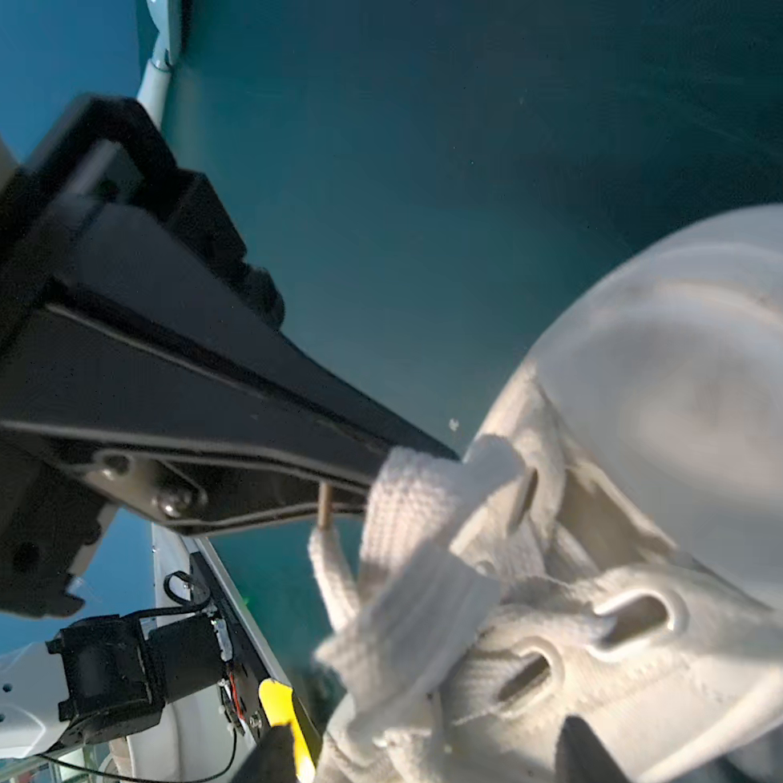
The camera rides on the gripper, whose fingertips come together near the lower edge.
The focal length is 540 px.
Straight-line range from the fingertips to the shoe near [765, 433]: 7.8cm.
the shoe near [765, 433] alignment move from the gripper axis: Right 5.8cm and up 4.9cm.
